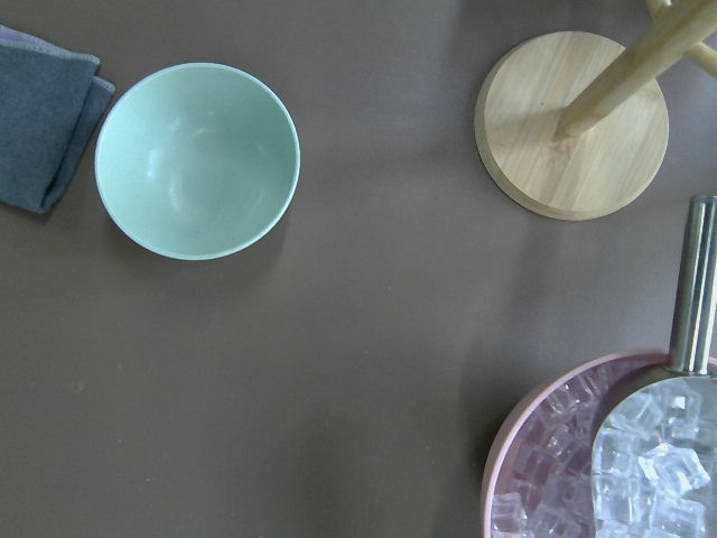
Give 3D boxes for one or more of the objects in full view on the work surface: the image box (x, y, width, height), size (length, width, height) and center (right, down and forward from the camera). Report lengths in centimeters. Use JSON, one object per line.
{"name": "mint green bowl", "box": [95, 63, 205, 197], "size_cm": [13.1, 12.6, 5.5], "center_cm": [-10.9, -7.0, 37.0]}

